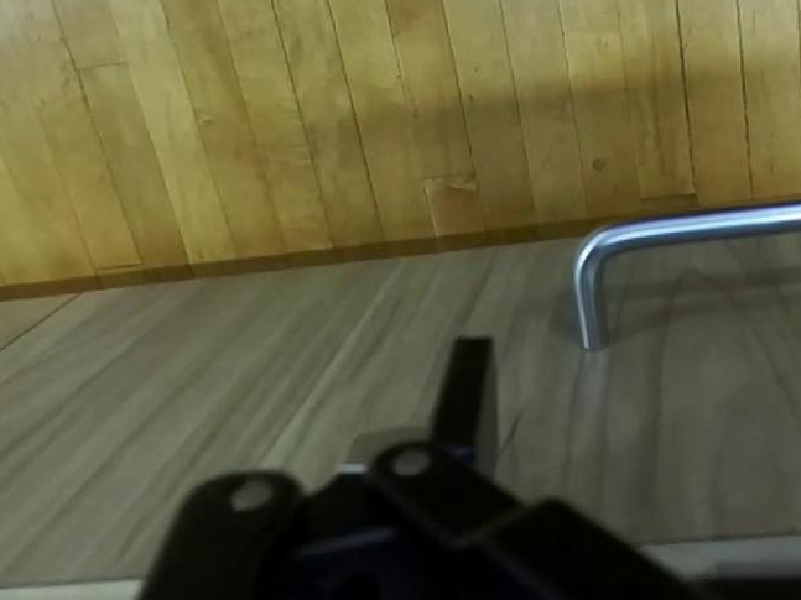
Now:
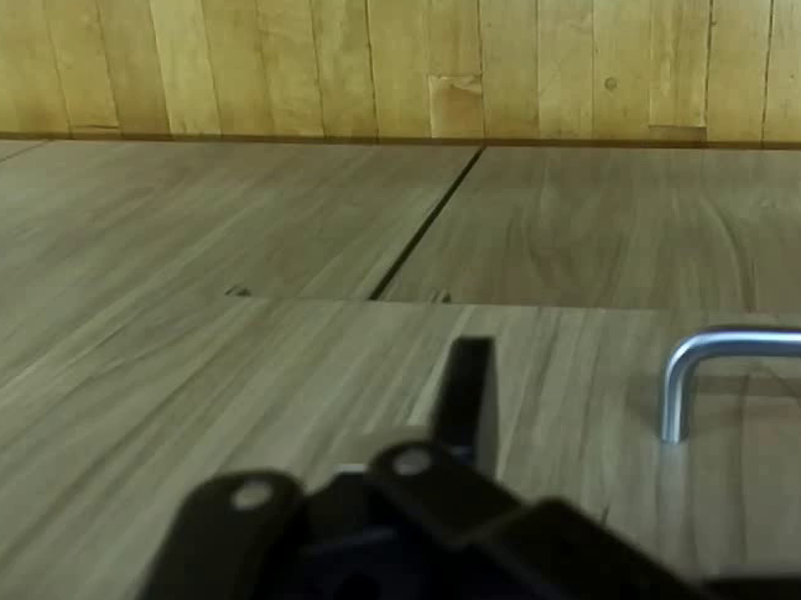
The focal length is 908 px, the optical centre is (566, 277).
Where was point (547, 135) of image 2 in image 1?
[544, 219]
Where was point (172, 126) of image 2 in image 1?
[190, 257]
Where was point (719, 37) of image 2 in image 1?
[696, 108]
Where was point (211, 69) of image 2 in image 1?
[219, 201]
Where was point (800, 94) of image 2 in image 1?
[782, 150]
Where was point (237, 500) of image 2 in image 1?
on the gripper
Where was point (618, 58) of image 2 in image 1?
[602, 141]
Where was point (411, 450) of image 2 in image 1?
on the gripper
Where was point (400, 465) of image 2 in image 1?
on the gripper
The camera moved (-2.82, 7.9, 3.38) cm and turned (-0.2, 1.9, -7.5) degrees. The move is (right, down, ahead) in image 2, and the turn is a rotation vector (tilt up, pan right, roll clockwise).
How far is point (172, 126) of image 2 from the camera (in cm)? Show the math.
Same point in image 1: (190, 257)
Lens distortion: small
Corrected for the turn = (190, 257) rotated by (0.2, -1.9, 7.5) degrees = (160, 202)
Shift in y = 202 - 126 = 76 px
Pixels from centre = 202 - 277 = -75 px
Depth = (focal length · move down - pixels from centre · move ahead) / shift = (908 · 7.9 - (-75) · 3.38) / 76 = (7173.2 - (-253.5)) / 76 = 7426.7 / 76 = 97.7 cm
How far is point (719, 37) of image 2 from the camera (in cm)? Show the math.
Same point in image 1: (696, 108)
Lens distortion: small
Corrected for the turn = (696, 108) rotated by (0.2, -1.9, 7.5) degrees = (687, 122)
Shift in y = 122 - 37 = 85 px
Pixels from centre = 122 - 277 = -155 px
Depth = (focal length · move down - pixels from centre · move ahead) / shift = (908 · 7.9 - (-155) · 3.38) / 85 = (7173.2 - (-523.9)) / 85 = 7697.1 / 85 = 90.6 cm
